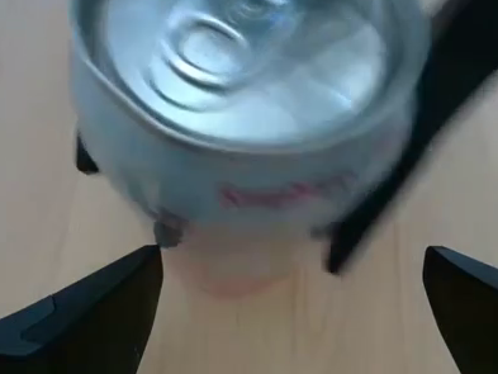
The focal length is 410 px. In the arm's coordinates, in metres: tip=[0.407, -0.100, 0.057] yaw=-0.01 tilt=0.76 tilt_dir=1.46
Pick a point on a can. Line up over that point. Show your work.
Can: at (247, 57)
Going straight down, the gripper lands at: (264, 299)
Offset right in the image ≈ -0.014 m
Offset up in the image ≈ 0.033 m
Image right, in the arm's axes = (cos(yaw), sin(yaw)) = (cos(-0.01), sin(-0.01)) = (1.000, -0.010)
Image up, in the arm's axes = (-sin(yaw), cos(yaw)) = (0.010, 1.000)
Move = offset right · image right + offset up · image up = -0.014 · (1.000, -0.010) + 0.033 · (0.010, 1.000) = (-0.014, 0.033) m
Goal = tip + move = (0.407, -0.100) + (-0.014, 0.033) = (0.393, -0.067) m
Distance to move = √((-0.014)² + 0.033²) = 0.036 m
Lined up before moving (within 0.02 m)? 0.036 ≥ 0.02, so no
